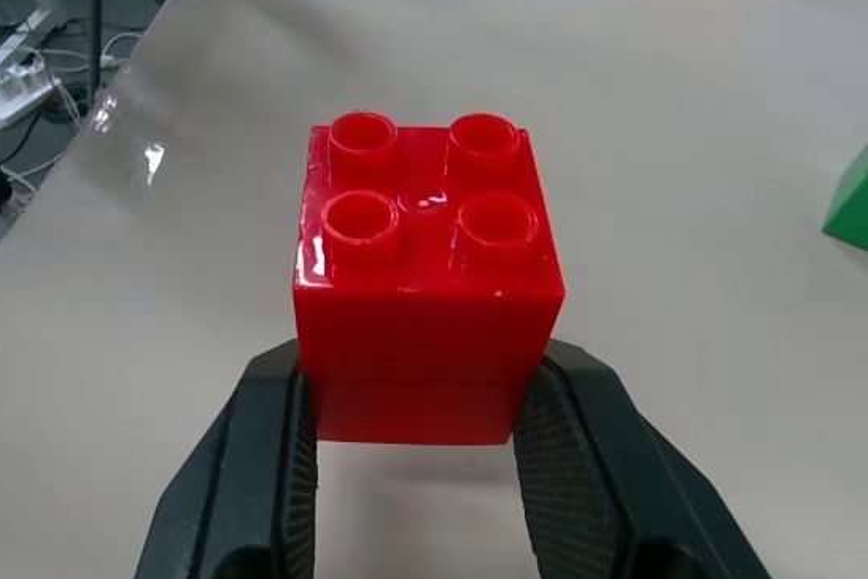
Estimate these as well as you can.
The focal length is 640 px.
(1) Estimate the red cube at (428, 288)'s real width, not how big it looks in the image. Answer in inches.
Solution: about 1.2 in
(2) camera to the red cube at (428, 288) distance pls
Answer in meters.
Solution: about 0.072 m
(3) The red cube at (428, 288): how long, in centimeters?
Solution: about 4.5 cm
